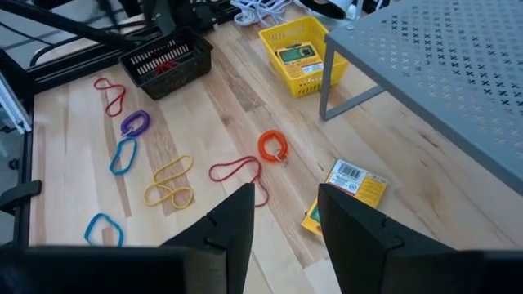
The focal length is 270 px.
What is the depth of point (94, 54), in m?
0.592
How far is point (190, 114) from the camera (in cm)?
47.3
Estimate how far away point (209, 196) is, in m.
0.379
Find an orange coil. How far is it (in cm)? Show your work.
Location: (271, 134)
Endpoints: (258, 145), (288, 145)
Size in the image = 288 - 258 = 30 px
Real size: about 4.5 cm
Depth = focal length * real size / size in the image = 270 * 4.5 / 30 = 40.5 cm
